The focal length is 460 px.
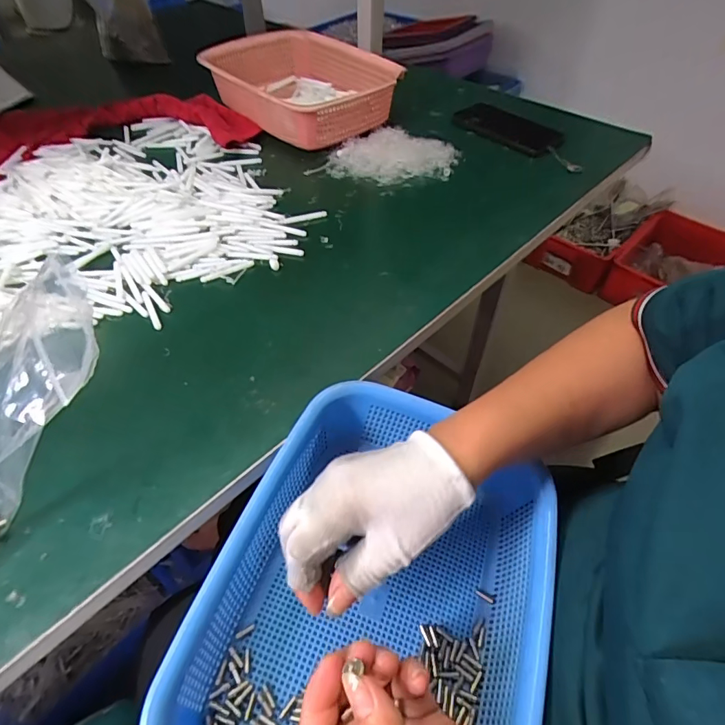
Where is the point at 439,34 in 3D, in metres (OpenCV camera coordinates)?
(0.254, -1.077, 1.506)

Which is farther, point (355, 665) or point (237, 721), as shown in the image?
point (237, 721)

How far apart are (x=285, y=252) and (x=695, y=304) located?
1.250 ft

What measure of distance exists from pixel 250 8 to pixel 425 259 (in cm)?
66.6

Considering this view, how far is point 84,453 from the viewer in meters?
0.36

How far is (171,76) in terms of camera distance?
92.8cm

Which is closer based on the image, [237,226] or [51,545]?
[51,545]

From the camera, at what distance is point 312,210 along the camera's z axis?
0.56m

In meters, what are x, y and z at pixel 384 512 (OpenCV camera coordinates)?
(0.012, 0.086, 0.263)

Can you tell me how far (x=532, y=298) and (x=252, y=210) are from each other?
1235mm

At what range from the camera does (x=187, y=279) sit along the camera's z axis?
48.6 centimetres

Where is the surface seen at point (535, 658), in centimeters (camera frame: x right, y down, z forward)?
(10.6, 18.1, 28.1)

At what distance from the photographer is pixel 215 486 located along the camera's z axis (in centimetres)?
34.0

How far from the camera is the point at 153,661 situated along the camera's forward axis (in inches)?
13.23

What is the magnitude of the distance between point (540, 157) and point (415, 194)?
0.20m

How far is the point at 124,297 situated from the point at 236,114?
38.6cm

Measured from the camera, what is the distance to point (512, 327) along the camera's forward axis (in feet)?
5.24

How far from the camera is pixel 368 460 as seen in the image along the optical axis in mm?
288

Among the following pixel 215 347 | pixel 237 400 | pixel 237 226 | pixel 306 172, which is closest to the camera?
pixel 237 400

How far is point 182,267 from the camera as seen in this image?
0.49 m

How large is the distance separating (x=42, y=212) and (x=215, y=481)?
43.6cm

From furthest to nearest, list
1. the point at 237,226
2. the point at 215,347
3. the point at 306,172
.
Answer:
the point at 306,172 > the point at 237,226 > the point at 215,347

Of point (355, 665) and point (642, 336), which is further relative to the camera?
point (642, 336)
